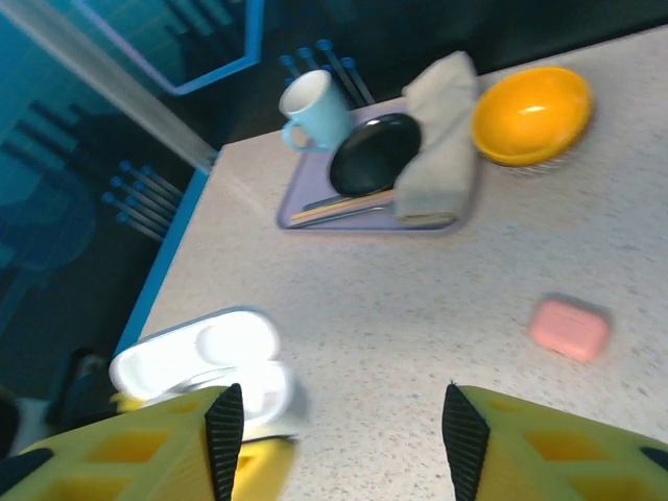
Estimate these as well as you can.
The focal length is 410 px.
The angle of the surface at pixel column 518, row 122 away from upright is 59 deg.
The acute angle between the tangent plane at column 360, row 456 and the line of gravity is 90 deg.
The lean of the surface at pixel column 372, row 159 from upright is 86 deg.
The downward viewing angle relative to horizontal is 46 deg.
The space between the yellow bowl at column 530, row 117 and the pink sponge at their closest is 12.6 centimeters.
